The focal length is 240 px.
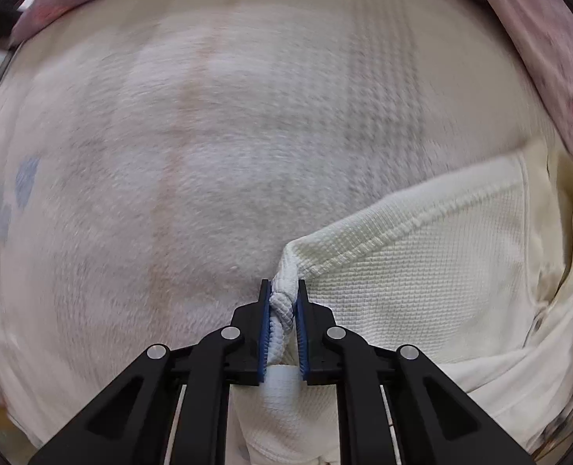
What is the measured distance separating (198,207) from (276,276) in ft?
0.18

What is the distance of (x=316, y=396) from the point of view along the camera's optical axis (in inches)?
3.76

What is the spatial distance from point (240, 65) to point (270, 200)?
0.09 metres

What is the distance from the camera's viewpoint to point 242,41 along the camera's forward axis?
0.12m

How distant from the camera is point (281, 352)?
10.1 centimetres

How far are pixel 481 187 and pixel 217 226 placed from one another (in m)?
0.16

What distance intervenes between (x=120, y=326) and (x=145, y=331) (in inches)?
0.88

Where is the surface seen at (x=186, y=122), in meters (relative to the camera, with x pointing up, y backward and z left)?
(0.064, -0.122, 0.059)

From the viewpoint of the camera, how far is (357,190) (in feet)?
0.39

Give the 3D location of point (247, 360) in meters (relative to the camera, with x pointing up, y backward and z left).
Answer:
(-0.042, -0.069, 0.012)

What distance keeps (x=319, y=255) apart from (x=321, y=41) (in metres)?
0.14

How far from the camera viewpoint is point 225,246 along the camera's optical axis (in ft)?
0.39

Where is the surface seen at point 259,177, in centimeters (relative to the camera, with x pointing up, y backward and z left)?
(2.8, -12.0, 1.4)

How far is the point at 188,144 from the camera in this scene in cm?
12.2

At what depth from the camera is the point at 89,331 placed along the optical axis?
0.401 ft

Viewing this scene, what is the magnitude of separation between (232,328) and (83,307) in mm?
136

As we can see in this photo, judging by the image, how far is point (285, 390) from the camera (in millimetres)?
90

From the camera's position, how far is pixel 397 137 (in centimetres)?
11.9
